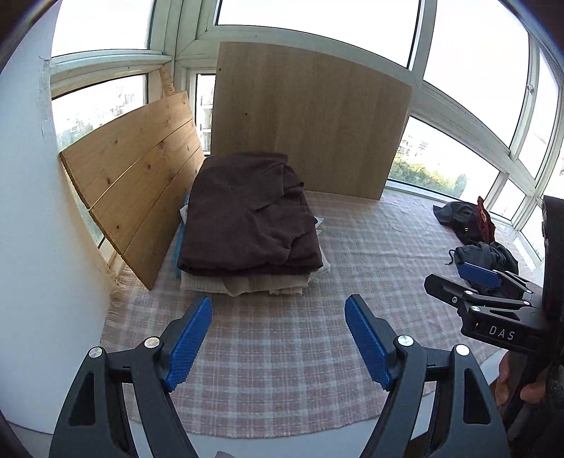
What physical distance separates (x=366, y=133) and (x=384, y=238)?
0.316m

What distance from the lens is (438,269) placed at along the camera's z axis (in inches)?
19.17

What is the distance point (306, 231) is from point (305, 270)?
0.065 meters

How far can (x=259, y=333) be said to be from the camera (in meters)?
0.318

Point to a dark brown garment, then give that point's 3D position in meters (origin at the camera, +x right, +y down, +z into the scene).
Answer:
[246, 215], at (-0.054, -0.040, 0.360)

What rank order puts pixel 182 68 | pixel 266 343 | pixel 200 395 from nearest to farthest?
1. pixel 200 395
2. pixel 266 343
3. pixel 182 68

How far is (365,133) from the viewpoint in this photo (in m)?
0.560

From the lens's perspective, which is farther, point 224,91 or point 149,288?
point 224,91

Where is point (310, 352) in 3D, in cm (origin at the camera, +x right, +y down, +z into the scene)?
(4.8, 17.8, 30.6)

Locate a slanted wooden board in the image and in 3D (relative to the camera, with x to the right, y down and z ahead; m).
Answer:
(137, 176), at (-0.250, -0.110, 0.313)

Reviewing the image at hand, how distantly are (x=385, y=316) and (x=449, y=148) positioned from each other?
0.862m

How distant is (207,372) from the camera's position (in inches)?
10.19

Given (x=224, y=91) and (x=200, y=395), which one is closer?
(x=200, y=395)

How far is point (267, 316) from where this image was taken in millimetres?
342

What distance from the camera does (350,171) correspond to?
0.644m

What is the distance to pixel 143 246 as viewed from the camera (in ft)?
1.082

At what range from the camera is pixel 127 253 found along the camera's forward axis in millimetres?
280

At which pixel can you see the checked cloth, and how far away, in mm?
[282, 352], 301 mm

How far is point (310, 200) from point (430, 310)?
1.417ft

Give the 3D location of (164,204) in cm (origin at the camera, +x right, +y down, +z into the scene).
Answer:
(-24.4, -7.3, 41.1)
